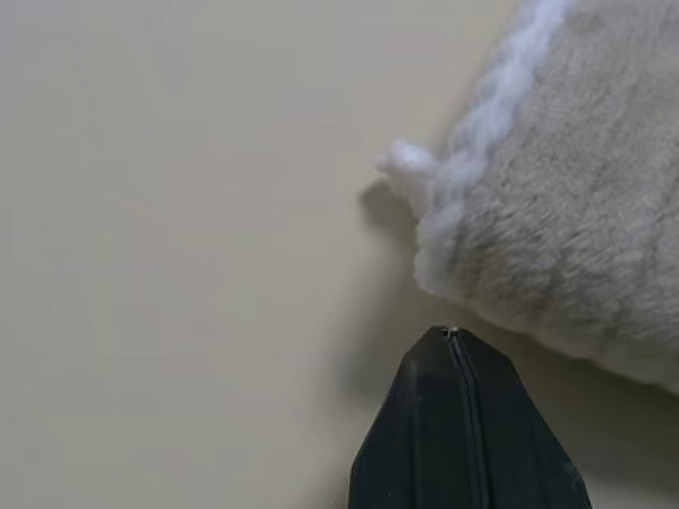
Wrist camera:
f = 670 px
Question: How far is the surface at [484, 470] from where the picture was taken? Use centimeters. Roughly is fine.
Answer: around 8 cm

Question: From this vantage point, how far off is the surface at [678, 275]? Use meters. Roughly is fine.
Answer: around 0.11 m

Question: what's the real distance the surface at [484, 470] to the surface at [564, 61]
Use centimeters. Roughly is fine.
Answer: around 8 cm

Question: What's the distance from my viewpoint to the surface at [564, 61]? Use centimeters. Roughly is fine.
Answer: around 13 cm

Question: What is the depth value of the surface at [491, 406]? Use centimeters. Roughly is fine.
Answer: around 9 cm

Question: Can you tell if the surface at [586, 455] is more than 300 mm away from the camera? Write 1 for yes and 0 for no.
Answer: 0

